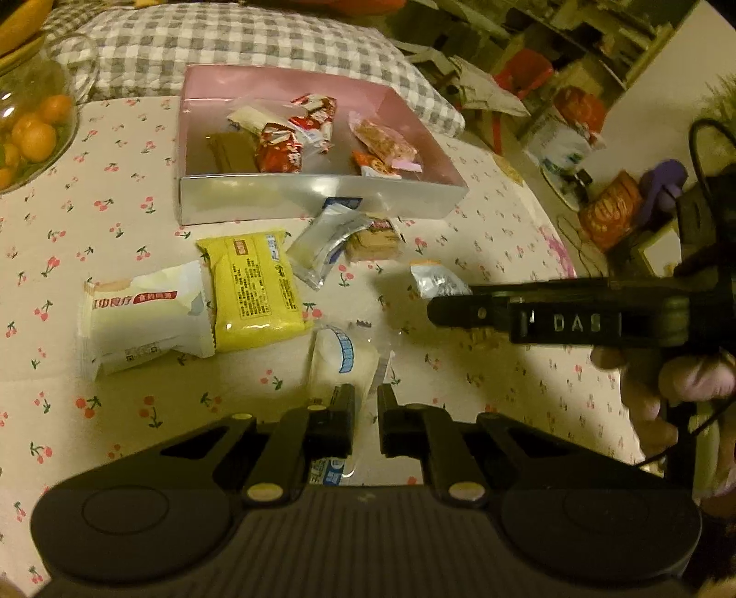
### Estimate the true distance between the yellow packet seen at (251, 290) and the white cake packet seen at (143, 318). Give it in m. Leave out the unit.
0.067

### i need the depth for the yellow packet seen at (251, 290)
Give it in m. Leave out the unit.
0.192

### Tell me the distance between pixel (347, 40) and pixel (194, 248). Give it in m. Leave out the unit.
0.359

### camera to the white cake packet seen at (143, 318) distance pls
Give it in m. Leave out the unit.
0.164

